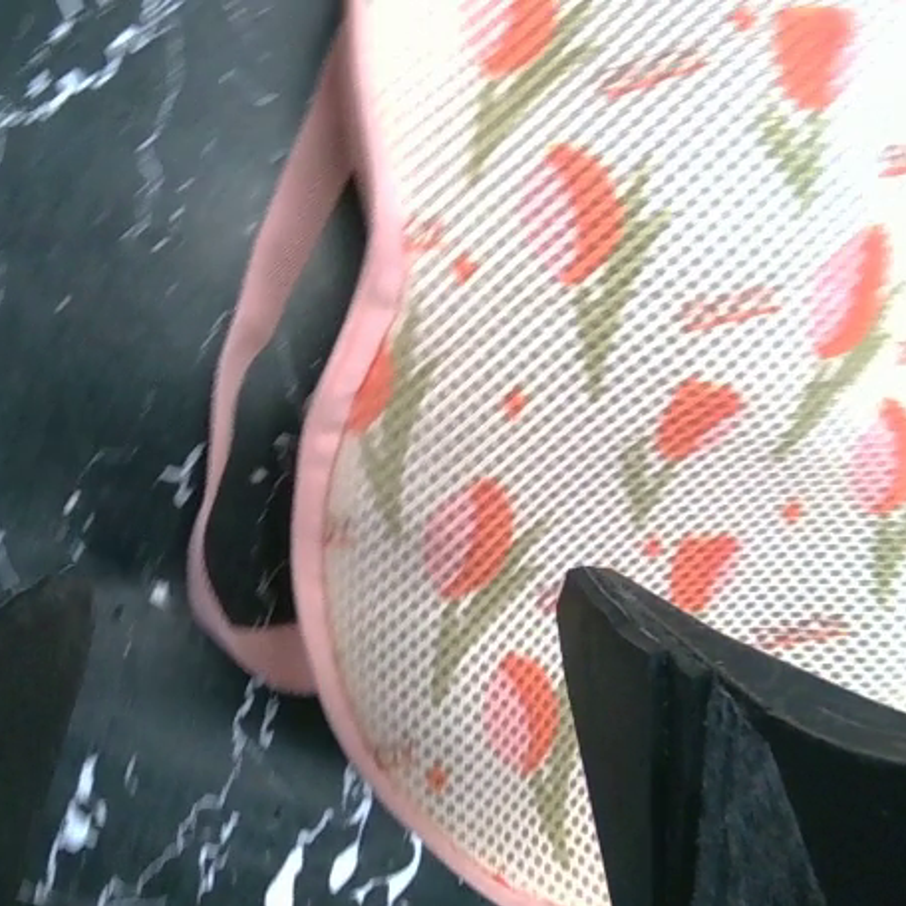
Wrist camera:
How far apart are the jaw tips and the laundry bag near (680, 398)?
about 98 millimetres
